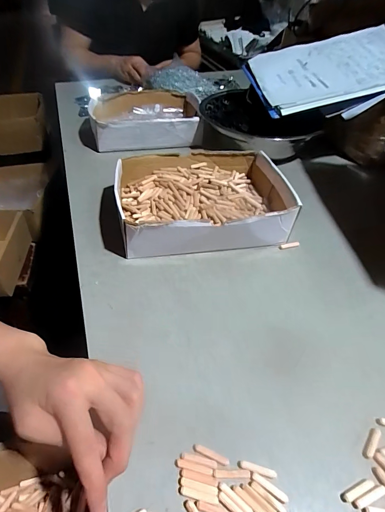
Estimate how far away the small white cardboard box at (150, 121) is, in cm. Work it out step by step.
Edges: (90, 123), (199, 117)
True size ≈ 25.3 cm
Size in the image = √((199 − 90)² + (123 − 117)²) = 109 px
Focal length ≈ 320 px
Distance from the camera = focal length × true size ÷ size in the image = 320 × 25.3 ÷ 109 = 74.3 cm
